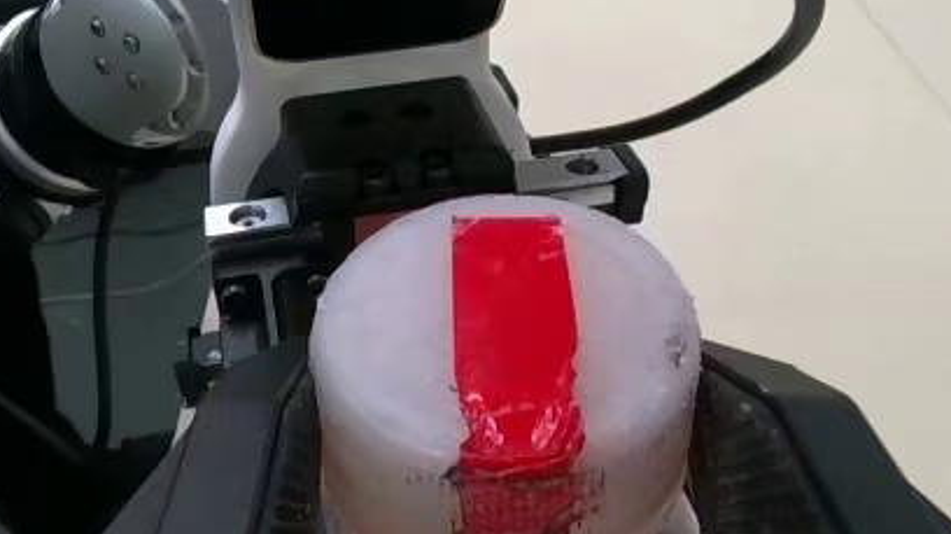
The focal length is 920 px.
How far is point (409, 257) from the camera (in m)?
0.093
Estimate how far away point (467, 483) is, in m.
0.079
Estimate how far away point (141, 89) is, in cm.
27.7
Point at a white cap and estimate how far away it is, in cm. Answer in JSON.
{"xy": [397, 425], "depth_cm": 8.0}
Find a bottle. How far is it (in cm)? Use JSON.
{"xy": [504, 343], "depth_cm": 8.4}
